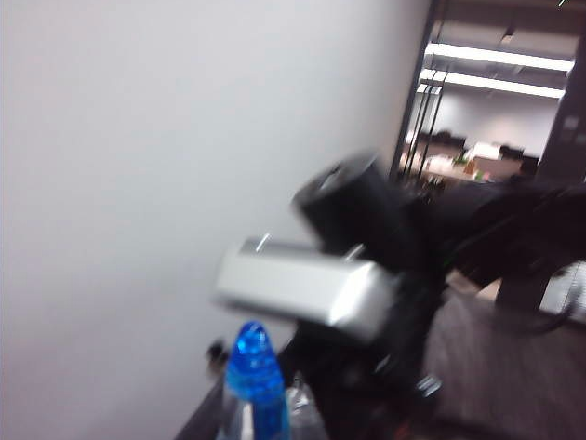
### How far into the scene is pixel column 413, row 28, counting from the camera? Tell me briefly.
Close to 174.1 cm.

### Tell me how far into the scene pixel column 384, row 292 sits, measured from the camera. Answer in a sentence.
Its depth is about 16.9 cm.

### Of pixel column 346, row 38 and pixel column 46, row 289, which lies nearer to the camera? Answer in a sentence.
Pixel column 46, row 289 is closer.

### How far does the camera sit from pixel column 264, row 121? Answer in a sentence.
The depth is 94.5 cm.

